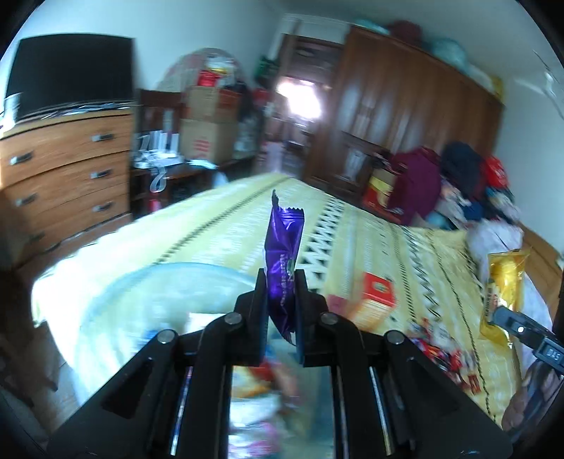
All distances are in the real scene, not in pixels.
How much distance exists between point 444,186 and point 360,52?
1518 millimetres

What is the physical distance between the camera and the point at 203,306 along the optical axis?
1.255 feet

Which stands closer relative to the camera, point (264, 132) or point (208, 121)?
point (208, 121)

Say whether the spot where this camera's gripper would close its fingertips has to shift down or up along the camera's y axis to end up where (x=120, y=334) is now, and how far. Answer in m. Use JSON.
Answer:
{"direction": "down", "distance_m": 0.150}

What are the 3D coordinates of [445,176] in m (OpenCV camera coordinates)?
(1.440, -0.417, 1.422)

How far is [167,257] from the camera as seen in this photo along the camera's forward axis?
476 mm

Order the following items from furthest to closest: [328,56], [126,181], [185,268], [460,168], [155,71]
1. [328,56]
2. [460,168]
3. [155,71]
4. [126,181]
5. [185,268]

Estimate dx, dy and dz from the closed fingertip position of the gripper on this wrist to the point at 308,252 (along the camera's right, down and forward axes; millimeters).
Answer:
(99, 56, 580)

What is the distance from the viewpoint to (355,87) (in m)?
1.72

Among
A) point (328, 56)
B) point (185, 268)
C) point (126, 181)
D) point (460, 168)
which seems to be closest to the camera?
point (185, 268)

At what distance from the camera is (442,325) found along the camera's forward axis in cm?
54.1

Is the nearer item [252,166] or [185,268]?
[185,268]

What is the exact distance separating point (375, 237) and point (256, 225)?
24.38 inches

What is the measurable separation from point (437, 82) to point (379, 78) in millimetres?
660

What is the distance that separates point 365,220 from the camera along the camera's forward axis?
1.17 m

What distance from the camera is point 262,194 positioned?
1003 millimetres

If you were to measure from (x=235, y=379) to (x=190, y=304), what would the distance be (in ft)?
0.65

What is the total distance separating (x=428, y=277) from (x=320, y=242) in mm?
575

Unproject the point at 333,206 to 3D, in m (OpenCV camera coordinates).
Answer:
(0.307, -0.102, 1.186)

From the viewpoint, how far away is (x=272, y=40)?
2.09 metres

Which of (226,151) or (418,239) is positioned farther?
(226,151)

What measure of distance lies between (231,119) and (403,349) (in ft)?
6.22

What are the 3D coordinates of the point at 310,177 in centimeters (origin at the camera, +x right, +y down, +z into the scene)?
(32.9, -48.4, 216.4)

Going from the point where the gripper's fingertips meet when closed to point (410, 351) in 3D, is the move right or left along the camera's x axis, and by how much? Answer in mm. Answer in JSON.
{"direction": "right", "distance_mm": 44}

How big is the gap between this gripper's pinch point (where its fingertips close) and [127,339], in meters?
0.32

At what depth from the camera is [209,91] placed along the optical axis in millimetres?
1315

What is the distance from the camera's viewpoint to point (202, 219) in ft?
2.19
